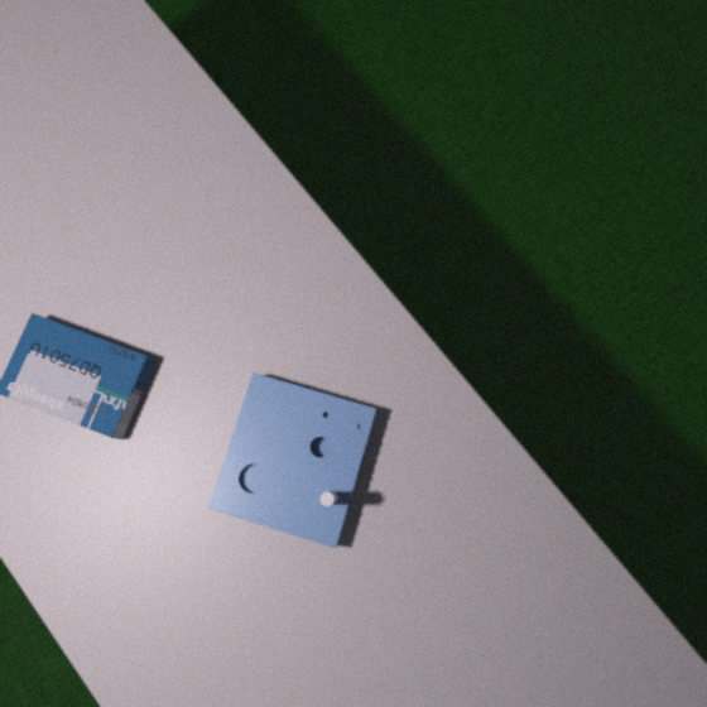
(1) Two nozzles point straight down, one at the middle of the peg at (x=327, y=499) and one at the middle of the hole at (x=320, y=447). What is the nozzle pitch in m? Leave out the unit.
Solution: 0.055
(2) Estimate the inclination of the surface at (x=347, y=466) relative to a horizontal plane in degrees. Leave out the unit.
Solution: 0
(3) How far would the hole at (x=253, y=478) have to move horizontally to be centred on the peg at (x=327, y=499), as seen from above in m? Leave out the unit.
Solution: 0.087
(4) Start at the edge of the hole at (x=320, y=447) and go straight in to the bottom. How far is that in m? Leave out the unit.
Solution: 0.019
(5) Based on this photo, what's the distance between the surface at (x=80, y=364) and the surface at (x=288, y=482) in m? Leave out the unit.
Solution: 0.272
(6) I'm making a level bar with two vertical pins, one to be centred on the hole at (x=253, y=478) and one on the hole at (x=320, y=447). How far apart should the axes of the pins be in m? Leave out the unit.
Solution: 0.080
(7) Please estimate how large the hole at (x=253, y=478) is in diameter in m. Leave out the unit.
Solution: 0.032
